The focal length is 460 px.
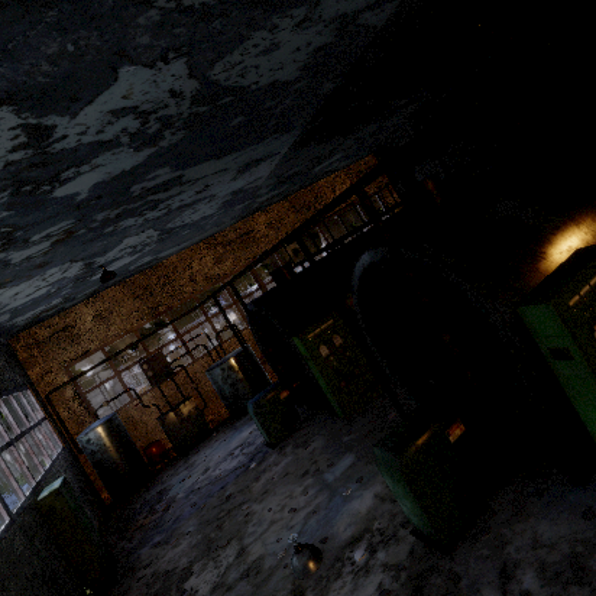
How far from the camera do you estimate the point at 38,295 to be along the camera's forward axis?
1369 cm

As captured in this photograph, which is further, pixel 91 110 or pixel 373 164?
pixel 373 164

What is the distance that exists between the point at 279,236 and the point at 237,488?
39.4 feet

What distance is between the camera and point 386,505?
25.7 feet

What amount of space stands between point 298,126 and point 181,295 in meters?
11.0

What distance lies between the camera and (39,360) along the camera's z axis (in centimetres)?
1821

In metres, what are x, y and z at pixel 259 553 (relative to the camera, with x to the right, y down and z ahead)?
(-0.61, 4.41, 8.95)

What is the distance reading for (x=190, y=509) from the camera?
42.6 feet

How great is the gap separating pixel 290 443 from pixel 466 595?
7.88m

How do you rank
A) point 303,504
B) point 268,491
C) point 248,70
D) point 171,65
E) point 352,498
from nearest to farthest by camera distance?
point 171,65, point 248,70, point 352,498, point 303,504, point 268,491

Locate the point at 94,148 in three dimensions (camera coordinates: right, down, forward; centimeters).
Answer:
(-283, -213, 656)

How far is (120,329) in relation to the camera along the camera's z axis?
19.1 meters

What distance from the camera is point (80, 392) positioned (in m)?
18.6

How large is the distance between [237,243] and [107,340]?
6.44m

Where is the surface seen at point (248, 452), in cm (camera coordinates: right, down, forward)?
(-136, 438, 1446)

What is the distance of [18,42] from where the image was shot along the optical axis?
3902mm

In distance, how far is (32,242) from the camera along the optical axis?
907cm

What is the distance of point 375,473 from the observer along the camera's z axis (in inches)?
351

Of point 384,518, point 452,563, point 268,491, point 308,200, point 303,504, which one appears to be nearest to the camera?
point 452,563

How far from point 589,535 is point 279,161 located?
1142cm

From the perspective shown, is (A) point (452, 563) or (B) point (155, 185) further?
(B) point (155, 185)

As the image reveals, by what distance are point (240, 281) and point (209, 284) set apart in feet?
121

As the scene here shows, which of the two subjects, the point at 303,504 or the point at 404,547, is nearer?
the point at 404,547
